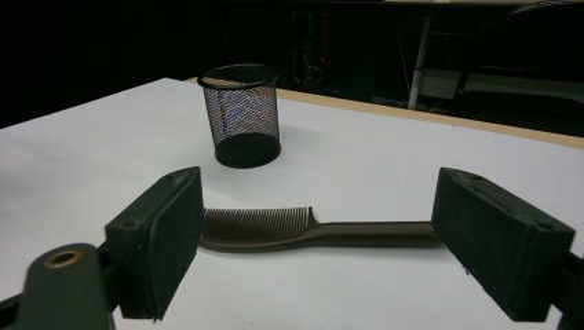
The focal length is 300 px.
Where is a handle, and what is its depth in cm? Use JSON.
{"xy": [404, 234], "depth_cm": 22.7}
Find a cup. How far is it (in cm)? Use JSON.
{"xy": [236, 142], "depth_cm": 33.0}
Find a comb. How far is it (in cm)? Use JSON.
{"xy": [276, 230], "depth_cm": 24.8}
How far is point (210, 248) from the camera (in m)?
0.241
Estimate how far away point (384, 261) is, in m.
0.225
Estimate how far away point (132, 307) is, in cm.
6.6
